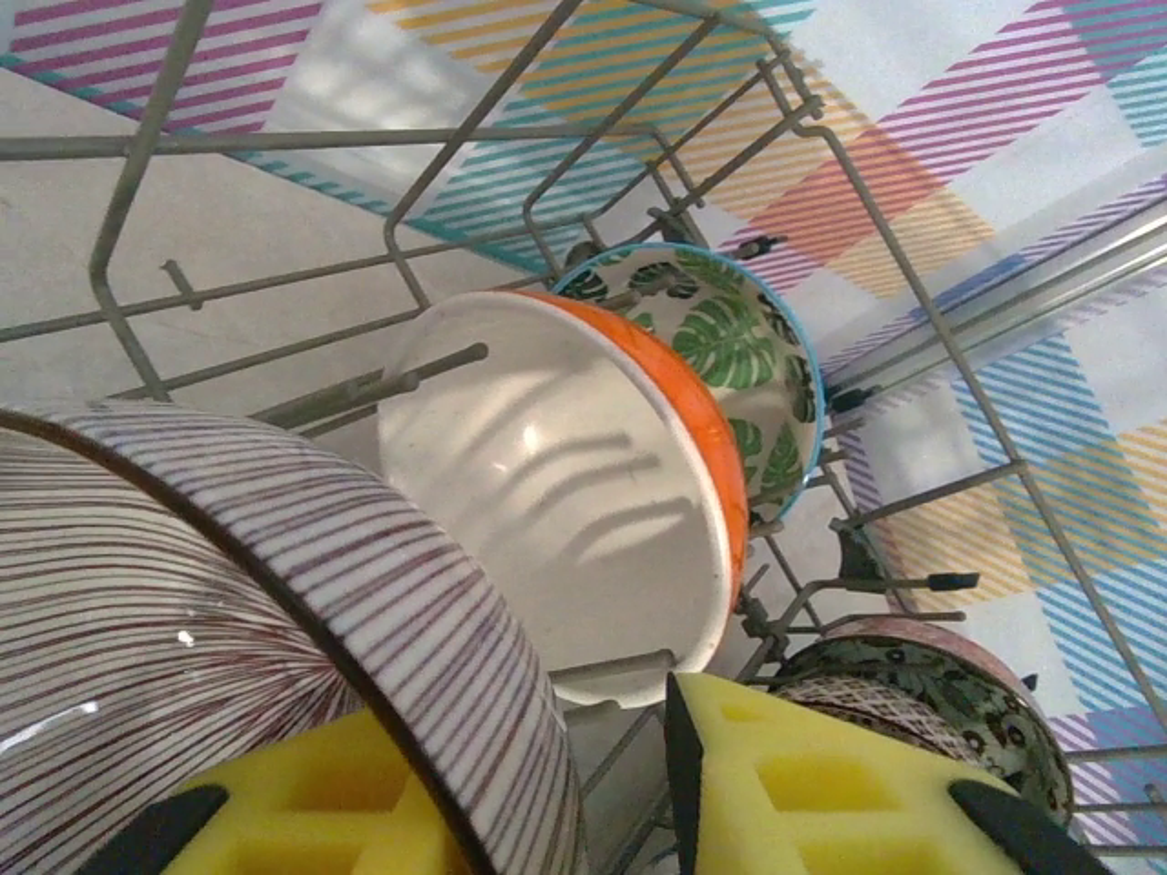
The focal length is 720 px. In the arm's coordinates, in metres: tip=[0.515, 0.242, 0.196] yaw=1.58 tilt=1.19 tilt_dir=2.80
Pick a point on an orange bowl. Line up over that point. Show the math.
Orange bowl: pixel (666, 369)
Spot straight below the gripper: (200, 828)
Offset right in the picture ≈ 0.038 m
Offset up in the picture ≈ 0.087 m
Picture right, in the arm's axes = (cos(yaw), sin(yaw)) = (cos(1.58), sin(1.58)) = (-0.009, 1.000)
Picture up, in the arm's axes = (-sin(yaw), cos(yaw)) = (-1.000, -0.009)
Move = offset right × picture right + offset up × picture up = 0.038 × (-0.009, 1.000) + 0.087 × (-1.000, -0.009) = (-0.087, 0.037) m
Target = tip + move = (0.515, 0.242) + (-0.087, 0.037) = (0.428, 0.279) m
Length of the move = √((-0.087)² + 0.037²) = 0.095 m
Already lined up (within 0.02 m)? 0.095 ≥ 0.02, so no
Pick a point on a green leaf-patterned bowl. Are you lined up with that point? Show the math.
Green leaf-patterned bowl: pixel (735, 332)
Spot straight below the gripper: (200, 828)
Offset right in the picture ≈ 0.129 m
Offset up in the picture ≈ 0.180 m
Picture right, in the arm's axes = (cos(yaw), sin(yaw)) = (cos(1.58), sin(1.58)) = (-0.009, 1.000)
Picture up, in the arm's axes = (-sin(yaw), cos(yaw)) = (-1.000, -0.009)
Move = offset right × picture right + offset up × picture up = 0.129 × (-0.009, 1.000) + 0.180 × (-1.000, -0.009) = (-0.181, 0.127) m
Target = tip + move = (0.515, 0.242) + (-0.181, 0.127) = (0.334, 0.369) m
Length of the move = √((-0.181)² + 0.127²) = 0.221 m
Lined up (within 0.02 m)? 0.221 ≥ 0.02, so no
